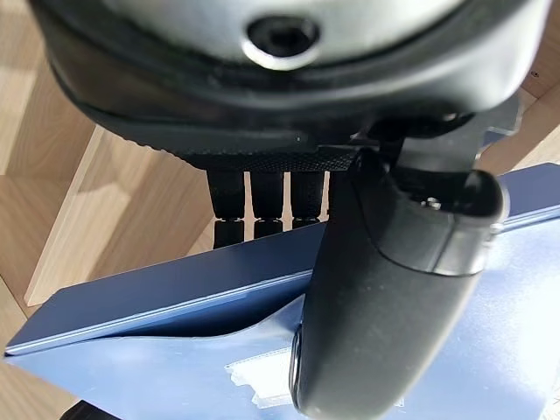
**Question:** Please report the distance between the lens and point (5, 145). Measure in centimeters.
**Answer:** Approximately 55 cm.

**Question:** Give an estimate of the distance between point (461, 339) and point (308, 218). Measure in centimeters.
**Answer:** Approximately 10 cm.

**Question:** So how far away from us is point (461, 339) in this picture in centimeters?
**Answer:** Approximately 13 cm.

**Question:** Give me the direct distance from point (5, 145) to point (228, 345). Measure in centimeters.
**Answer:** Approximately 75 cm.

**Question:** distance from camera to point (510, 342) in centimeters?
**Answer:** Approximately 13 cm.

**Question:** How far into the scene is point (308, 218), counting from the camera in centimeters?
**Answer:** Approximately 15 cm.

